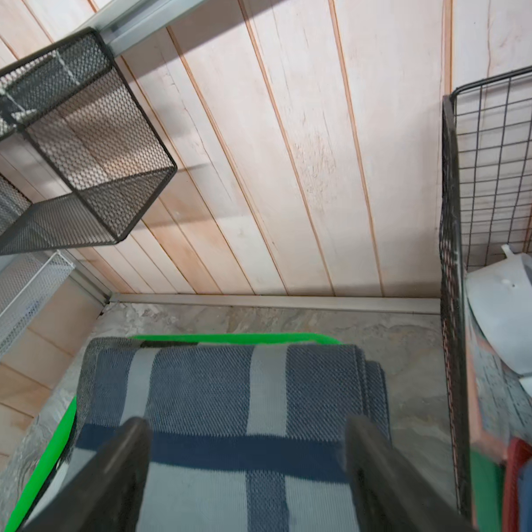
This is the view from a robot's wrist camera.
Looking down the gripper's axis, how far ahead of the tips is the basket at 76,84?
The approach depth from the fingertips to the basket at 76,84 is about 8.9 in.
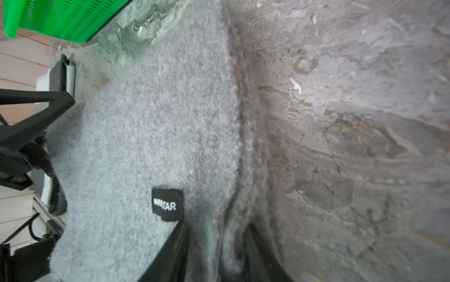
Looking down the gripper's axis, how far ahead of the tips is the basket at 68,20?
The approach depth from the fingertips to the basket at 68,20 is about 9.1 in.
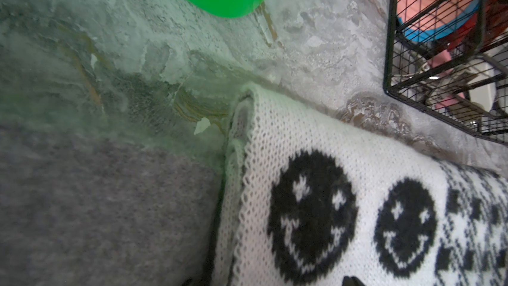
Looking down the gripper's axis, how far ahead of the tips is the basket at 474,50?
The approach depth from the fingertips to the basket at 474,50 is about 3.6 in.
